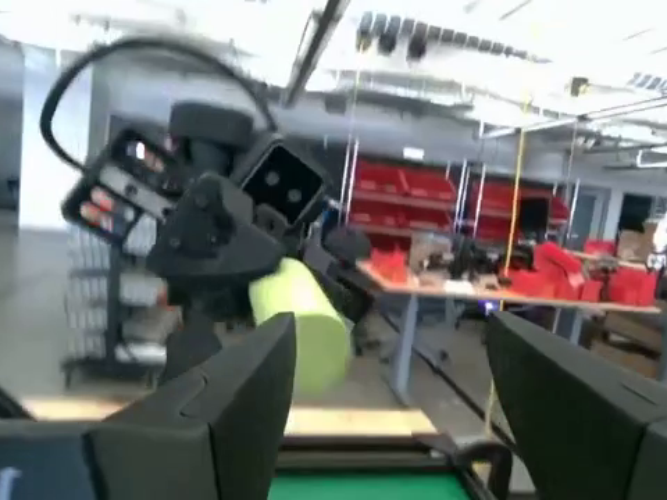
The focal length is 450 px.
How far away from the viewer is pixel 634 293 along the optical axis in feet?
8.230

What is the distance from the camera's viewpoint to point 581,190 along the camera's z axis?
14.845 ft

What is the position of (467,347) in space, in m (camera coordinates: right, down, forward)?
(1.115, 0.813, 3.703)

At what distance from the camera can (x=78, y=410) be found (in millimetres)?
659

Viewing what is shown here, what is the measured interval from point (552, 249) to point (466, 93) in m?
2.420

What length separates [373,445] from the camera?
0.632 metres

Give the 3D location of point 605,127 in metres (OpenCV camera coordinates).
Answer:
(2.733, -1.238, 4.424)

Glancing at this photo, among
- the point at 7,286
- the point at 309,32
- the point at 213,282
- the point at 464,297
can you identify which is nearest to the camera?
the point at 213,282

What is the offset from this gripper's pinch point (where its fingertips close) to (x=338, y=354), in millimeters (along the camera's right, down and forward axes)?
(-12, 18, 48)

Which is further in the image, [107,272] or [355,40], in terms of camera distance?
[355,40]

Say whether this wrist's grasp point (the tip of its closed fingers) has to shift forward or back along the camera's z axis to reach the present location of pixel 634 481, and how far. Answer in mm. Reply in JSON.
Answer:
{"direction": "back", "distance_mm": 51}

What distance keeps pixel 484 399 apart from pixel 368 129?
2.814m

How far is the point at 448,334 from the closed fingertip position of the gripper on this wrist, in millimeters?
4035

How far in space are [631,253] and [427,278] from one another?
5.548 feet

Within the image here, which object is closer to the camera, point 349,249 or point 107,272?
point 107,272

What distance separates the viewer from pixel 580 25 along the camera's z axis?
11.117 ft

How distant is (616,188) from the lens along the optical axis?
4521 mm

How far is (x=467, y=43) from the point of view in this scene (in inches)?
147.16

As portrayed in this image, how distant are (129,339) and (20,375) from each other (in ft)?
1.781

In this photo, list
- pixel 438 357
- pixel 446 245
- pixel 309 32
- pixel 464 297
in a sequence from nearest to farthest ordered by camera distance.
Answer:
pixel 464 297
pixel 446 245
pixel 309 32
pixel 438 357

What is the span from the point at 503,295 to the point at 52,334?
110.74 inches

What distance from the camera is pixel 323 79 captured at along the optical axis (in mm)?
4390

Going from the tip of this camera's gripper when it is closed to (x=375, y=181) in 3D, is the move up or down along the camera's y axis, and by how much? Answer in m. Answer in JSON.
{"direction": "up", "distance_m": 0.610}

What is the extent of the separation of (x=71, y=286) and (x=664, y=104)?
496.9 cm

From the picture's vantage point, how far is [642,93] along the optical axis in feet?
13.457

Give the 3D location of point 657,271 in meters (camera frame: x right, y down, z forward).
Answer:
(1.997, 0.132, 2.690)

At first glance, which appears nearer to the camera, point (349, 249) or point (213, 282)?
point (213, 282)
